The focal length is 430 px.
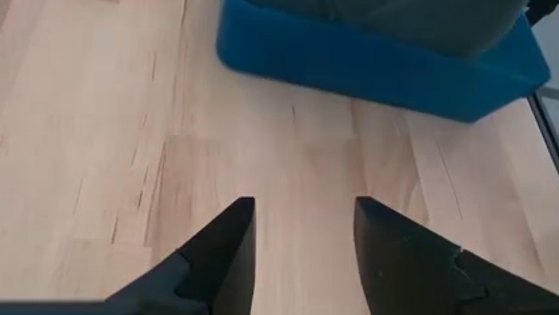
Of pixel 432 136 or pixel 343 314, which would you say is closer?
pixel 343 314

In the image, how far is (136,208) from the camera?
0.801 ft

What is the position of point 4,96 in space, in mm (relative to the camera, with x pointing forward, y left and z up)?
(250, 164, 36)

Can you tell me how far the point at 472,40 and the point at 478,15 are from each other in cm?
1.9

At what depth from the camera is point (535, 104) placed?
425 millimetres

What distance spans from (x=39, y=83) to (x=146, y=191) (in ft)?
0.322

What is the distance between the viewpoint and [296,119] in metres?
0.317

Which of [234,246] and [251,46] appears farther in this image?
[251,46]

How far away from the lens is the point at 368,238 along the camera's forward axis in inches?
3.61

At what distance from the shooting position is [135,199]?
0.247 meters

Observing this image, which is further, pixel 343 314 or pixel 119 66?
pixel 119 66

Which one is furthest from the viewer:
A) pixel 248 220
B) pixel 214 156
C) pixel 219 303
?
pixel 214 156

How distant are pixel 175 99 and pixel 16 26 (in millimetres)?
115

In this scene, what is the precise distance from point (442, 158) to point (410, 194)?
0.053m

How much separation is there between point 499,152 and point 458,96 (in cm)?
7.2

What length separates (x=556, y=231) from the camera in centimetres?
34.7

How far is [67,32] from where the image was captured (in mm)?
289

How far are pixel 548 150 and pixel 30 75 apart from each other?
0.426 metres

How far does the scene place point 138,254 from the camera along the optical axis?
0.231 meters

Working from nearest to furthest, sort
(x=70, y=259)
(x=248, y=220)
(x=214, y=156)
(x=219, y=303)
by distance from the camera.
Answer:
(x=219, y=303), (x=248, y=220), (x=70, y=259), (x=214, y=156)

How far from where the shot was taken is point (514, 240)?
1.068 feet

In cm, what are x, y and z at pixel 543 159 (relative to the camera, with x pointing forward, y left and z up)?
(38.7, -23.4, -0.1)

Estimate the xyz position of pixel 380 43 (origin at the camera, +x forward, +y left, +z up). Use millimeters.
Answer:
(290, -68, 77)
